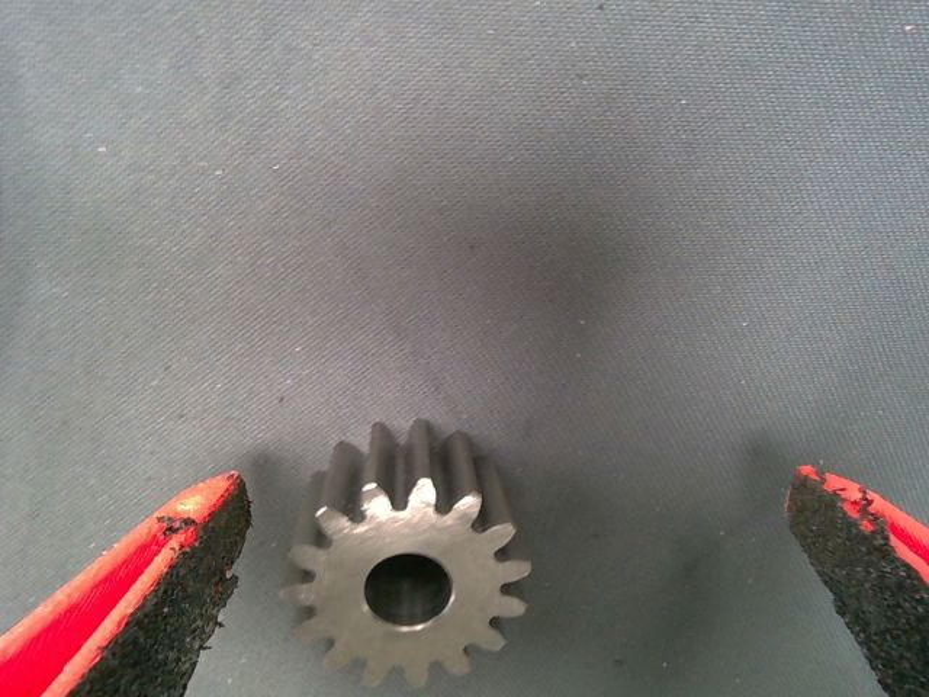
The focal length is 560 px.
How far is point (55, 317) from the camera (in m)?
0.10
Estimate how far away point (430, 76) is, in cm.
9.8
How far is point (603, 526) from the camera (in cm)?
12.7
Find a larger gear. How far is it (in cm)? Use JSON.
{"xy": [404, 533], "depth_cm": 9.2}
